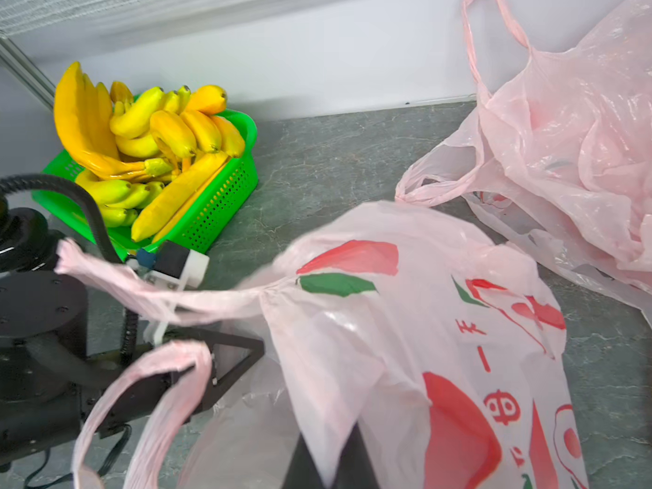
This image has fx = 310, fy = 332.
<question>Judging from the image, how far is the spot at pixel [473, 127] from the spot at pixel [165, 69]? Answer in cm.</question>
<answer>Best guess: 56.7cm.</answer>
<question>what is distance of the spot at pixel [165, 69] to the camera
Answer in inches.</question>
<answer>It's about 23.6in away.</answer>
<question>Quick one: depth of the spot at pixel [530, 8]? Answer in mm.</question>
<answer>Depth: 419mm.</answer>
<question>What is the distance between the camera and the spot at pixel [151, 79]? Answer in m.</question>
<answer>0.623m or so.</answer>
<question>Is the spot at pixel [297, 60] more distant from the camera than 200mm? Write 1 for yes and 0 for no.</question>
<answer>1</answer>
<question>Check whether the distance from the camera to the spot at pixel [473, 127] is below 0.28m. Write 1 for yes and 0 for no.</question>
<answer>0</answer>
